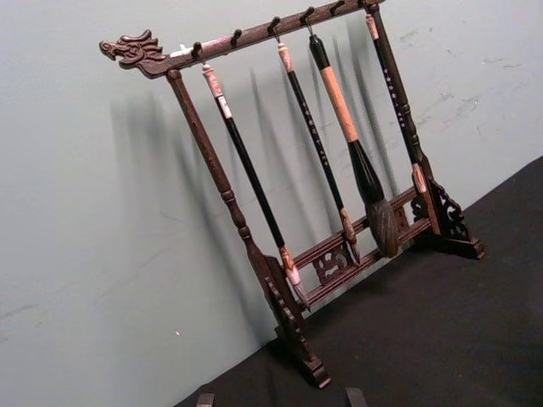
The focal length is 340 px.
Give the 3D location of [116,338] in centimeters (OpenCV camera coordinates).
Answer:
(-17.5, 15.7, 37.1)

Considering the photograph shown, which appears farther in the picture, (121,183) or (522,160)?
(522,160)

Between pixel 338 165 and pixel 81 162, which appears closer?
pixel 81 162

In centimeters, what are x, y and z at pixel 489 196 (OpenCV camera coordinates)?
(33.6, -0.3, 51.4)

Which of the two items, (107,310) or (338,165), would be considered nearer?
(107,310)

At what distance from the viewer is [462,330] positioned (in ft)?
1.119

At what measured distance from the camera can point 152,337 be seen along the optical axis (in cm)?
38.3

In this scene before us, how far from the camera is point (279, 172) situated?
39.6 centimetres

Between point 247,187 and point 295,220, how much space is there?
7.6 centimetres

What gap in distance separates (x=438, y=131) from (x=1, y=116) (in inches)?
20.44

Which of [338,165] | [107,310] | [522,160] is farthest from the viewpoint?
[522,160]

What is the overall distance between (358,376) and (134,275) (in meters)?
0.258

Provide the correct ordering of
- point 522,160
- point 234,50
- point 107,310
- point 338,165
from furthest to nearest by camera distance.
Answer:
1. point 522,160
2. point 338,165
3. point 107,310
4. point 234,50

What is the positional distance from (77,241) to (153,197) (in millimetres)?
88

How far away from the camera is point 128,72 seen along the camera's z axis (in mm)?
328

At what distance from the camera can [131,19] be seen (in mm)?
320

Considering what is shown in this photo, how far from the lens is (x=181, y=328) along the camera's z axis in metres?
0.391

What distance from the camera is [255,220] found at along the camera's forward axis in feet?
1.316

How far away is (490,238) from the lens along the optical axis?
436 millimetres

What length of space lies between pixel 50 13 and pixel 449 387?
1.613 feet

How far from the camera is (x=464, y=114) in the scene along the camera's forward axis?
496 mm

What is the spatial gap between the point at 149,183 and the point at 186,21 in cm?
17.7

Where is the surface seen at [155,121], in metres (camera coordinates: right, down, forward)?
(-0.121, -0.079, 0.343)
